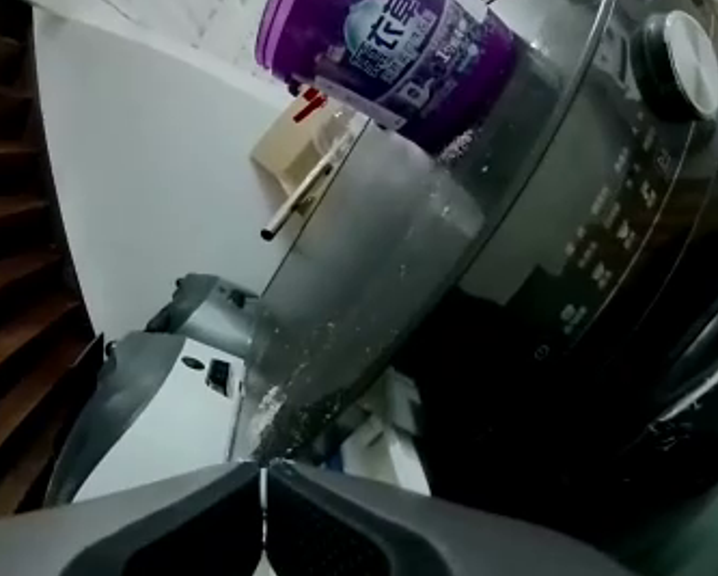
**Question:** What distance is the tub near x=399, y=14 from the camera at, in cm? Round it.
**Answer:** 19 cm

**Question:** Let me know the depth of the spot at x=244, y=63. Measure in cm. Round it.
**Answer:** 419 cm

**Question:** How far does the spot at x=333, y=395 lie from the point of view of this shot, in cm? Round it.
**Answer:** 20 cm

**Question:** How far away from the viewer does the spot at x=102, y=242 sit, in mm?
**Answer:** 1326 mm

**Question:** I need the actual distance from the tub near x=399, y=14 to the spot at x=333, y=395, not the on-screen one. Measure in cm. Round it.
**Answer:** 26 cm

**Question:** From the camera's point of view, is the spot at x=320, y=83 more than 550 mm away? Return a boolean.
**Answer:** False

